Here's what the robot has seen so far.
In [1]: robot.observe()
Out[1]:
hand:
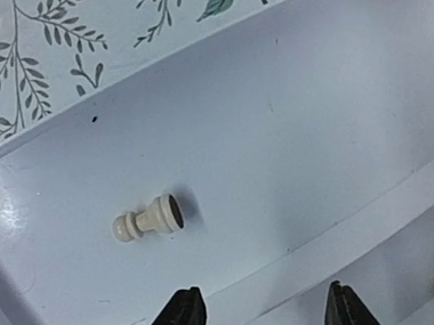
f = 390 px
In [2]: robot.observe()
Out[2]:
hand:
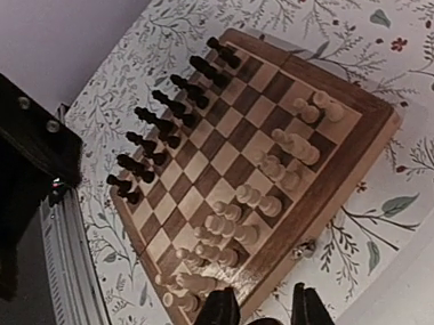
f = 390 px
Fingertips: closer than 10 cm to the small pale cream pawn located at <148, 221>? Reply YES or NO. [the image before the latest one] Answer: YES.
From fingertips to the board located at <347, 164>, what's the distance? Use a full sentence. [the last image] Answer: The board located at <347, 164> sits 22.9 cm from the gripper's fingertips.
